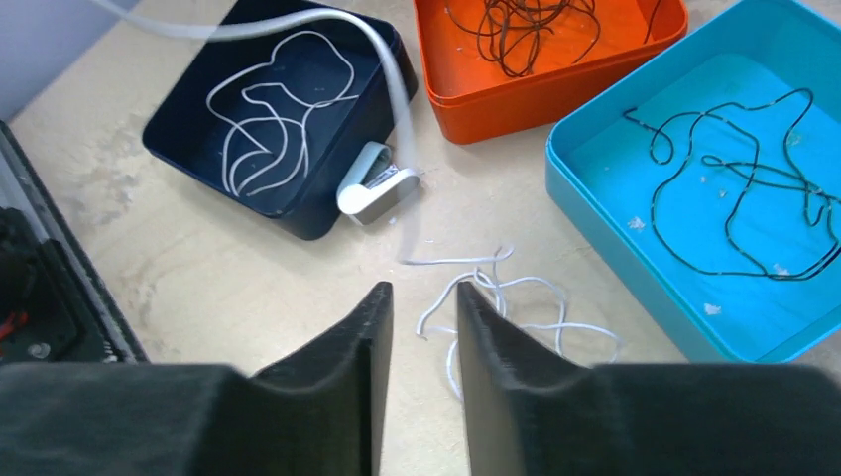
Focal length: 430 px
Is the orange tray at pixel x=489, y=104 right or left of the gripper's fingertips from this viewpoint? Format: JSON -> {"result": "right"}
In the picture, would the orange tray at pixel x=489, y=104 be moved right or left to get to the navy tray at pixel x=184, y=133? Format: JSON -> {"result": "left"}
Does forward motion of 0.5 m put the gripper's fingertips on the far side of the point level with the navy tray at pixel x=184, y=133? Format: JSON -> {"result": true}
